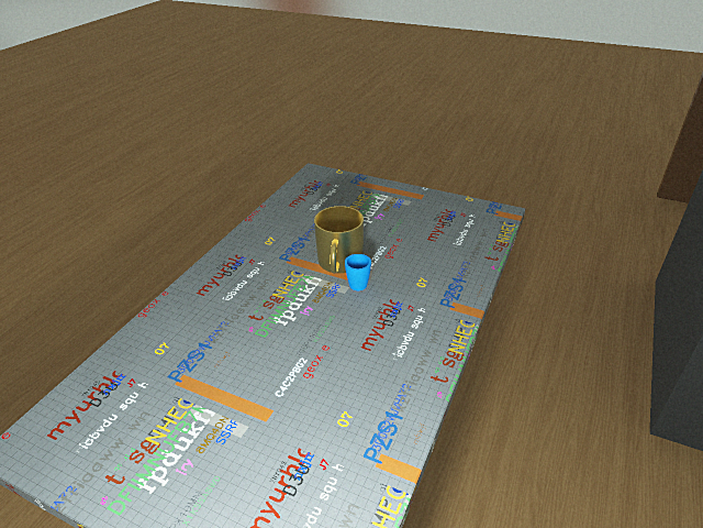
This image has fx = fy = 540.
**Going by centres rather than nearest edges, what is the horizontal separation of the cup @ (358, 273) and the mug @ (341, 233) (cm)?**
8

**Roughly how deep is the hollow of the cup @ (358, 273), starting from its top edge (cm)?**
4

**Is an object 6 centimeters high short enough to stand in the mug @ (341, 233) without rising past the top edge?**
yes

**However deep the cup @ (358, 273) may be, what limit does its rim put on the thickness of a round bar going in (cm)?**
4

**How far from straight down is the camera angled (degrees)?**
52

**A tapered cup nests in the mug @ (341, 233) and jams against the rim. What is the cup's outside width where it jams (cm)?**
8

